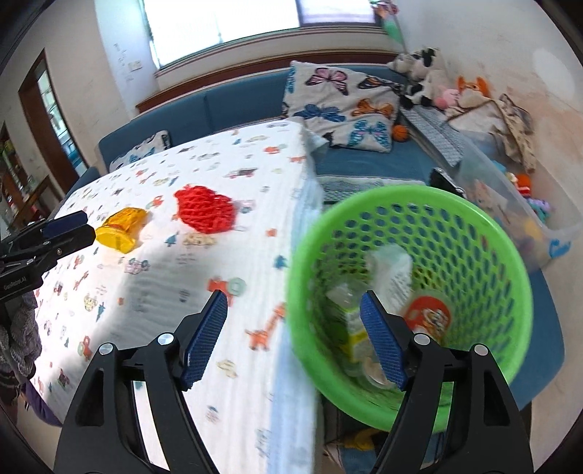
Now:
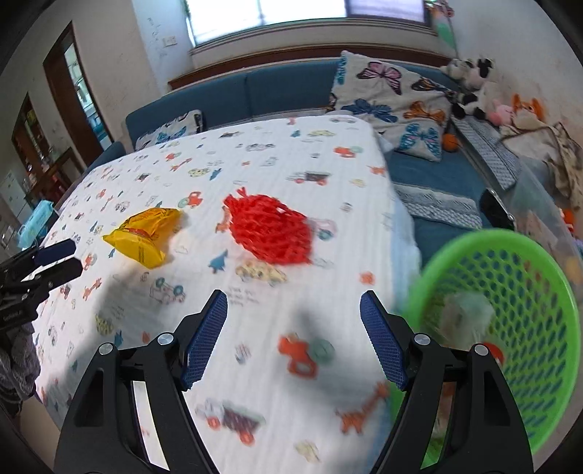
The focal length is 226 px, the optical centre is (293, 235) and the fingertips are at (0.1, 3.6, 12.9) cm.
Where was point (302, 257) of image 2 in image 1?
[227, 225]
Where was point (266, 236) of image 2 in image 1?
[198, 211]
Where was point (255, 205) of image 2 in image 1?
[191, 191]
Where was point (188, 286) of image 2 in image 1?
[151, 259]
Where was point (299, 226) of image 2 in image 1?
[224, 204]
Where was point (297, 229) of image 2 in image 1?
[222, 206]
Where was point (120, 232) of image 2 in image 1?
[101, 229]
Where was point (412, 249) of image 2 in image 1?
[316, 211]
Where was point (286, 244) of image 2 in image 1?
[213, 216]
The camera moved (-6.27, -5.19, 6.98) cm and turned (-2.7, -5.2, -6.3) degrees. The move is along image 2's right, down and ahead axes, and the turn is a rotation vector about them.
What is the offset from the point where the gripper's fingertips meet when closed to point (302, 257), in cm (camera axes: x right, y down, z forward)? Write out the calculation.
In image 1: (227, 225)
Lens distortion: too large to triangulate
Depth ≈ 20.4 cm
Right of the camera = (x - centre x) * depth / focal length = (302 - 293) * 20.4 / 226 = 0.8 cm
Down from the camera = (y - centre y) * depth / focal length = (257 - 235) * 20.4 / 226 = 2.0 cm
Offset = (right, down, depth) - fingertips = (0.8, 2.0, 20.4) - (0.1, 3.6, 12.9) = (0.7, -1.6, 7.5) cm
Is that point where the fingertips would close? no
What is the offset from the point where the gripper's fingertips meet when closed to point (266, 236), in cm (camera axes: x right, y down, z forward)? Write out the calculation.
In image 1: (198, 211)
Lens distortion: too large to triangulate
Depth ≈ 18.8 cm
Right of the camera = (x - centre x) * depth / focal length = (266 - 293) * 18.8 / 226 = -2.2 cm
Down from the camera = (y - centre y) * depth / focal length = (236 - 235) * 18.8 / 226 = 0.1 cm
Offset = (right, down, depth) - fingertips = (-2.2, 0.1, 18.8) - (0.1, 3.6, 12.9) = (-2.3, -3.5, 5.9) cm
Is that point where the fingertips would close? no
